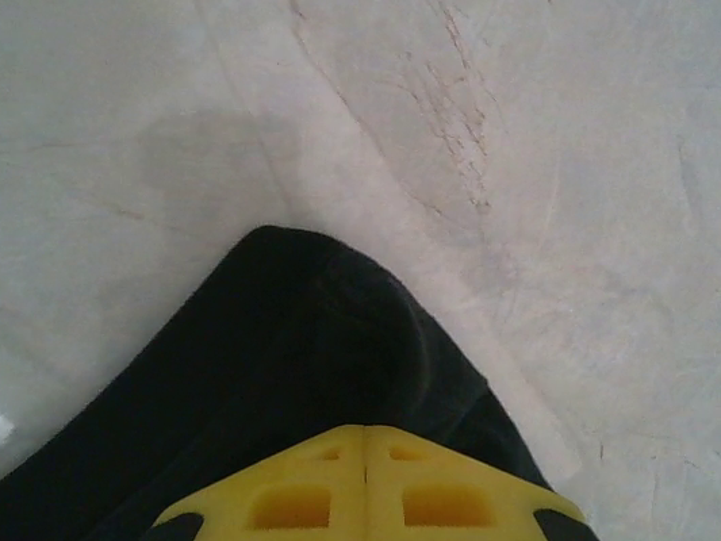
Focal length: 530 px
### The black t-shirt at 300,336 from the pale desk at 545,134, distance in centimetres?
7.4 cm

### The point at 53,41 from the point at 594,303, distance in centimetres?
13.5 cm

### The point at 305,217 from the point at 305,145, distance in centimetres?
1.5 cm

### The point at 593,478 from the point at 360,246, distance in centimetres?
9.4 cm

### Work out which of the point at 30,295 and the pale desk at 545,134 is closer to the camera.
The point at 30,295

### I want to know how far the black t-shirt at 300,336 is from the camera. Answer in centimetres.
11.3 cm

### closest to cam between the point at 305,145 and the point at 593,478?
The point at 305,145

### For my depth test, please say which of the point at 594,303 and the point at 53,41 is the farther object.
The point at 594,303

